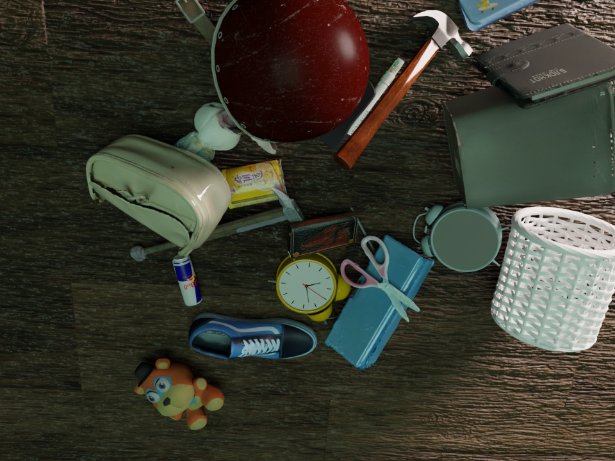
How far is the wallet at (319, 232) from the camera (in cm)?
102.4
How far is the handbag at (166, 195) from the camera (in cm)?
91.3
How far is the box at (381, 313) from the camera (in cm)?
107.7
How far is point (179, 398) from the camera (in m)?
1.090
